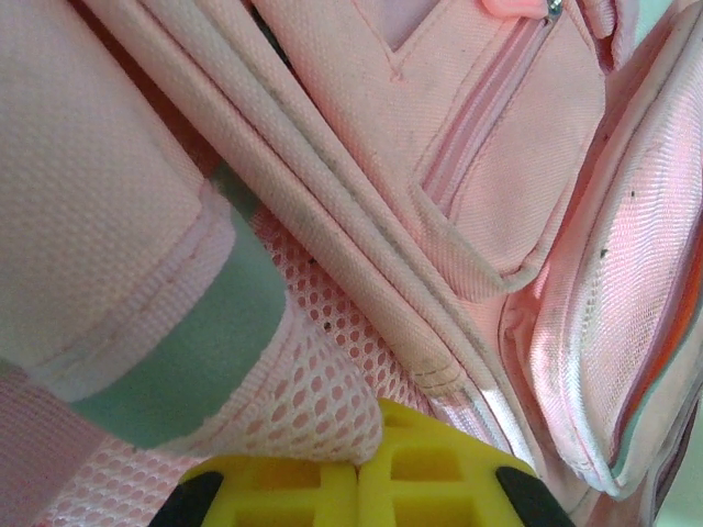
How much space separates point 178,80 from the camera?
0.062 meters

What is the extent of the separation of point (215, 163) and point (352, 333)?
0.045 meters

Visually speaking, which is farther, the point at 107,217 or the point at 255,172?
the point at 255,172

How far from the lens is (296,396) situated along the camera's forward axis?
59mm

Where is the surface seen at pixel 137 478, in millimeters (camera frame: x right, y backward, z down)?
(-40, -80, 40)

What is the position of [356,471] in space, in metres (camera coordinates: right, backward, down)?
(0.001, -0.063, 0.031)

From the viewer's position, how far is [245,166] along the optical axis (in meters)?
0.071

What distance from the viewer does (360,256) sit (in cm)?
8.3

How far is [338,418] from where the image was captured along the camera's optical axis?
6.2cm

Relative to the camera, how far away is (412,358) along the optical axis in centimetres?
9.7

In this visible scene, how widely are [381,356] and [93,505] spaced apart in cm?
6.2

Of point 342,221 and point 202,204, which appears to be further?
point 342,221

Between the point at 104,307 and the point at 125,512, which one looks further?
the point at 125,512

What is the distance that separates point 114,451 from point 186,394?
3.8 cm

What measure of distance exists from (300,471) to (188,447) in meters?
0.017

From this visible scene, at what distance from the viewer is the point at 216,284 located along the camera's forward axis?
0.054 metres

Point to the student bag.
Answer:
(494, 143)

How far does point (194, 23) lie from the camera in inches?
2.39
